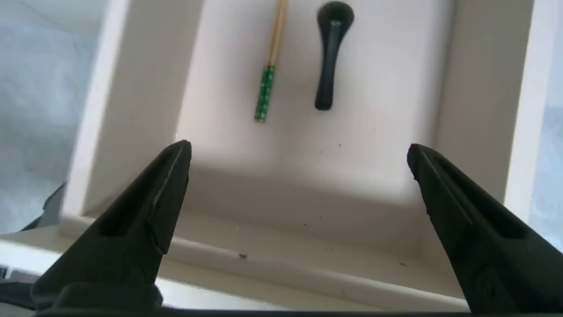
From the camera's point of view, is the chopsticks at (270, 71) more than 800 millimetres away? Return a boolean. False
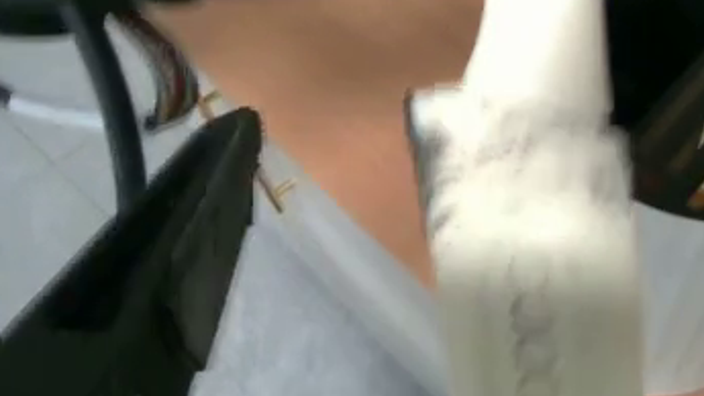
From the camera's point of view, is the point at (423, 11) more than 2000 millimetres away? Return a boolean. False
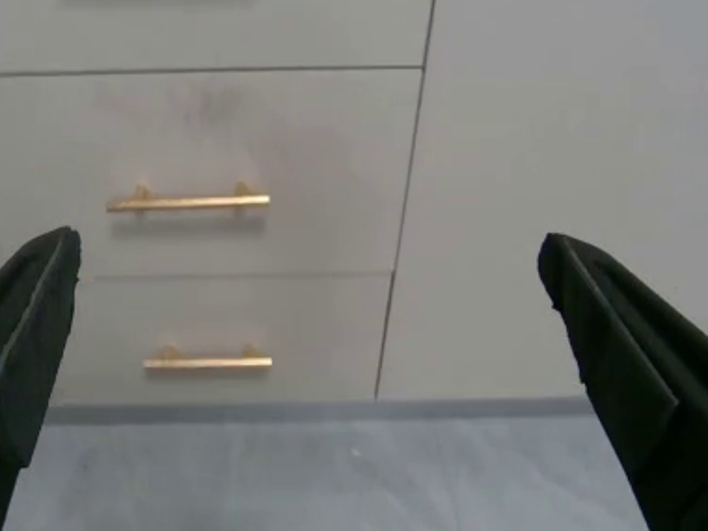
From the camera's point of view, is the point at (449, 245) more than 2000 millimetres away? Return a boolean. False
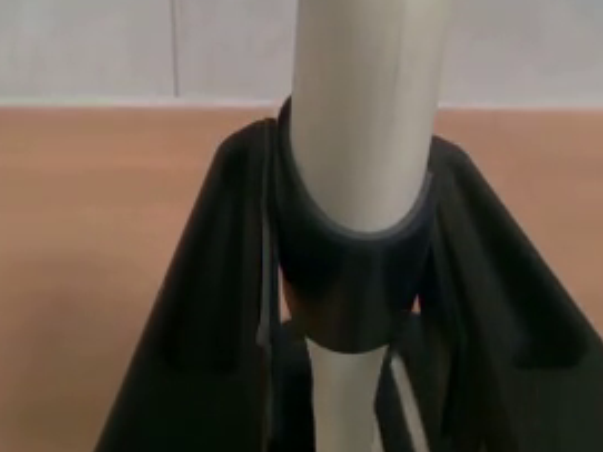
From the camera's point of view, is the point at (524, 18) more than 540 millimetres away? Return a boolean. True
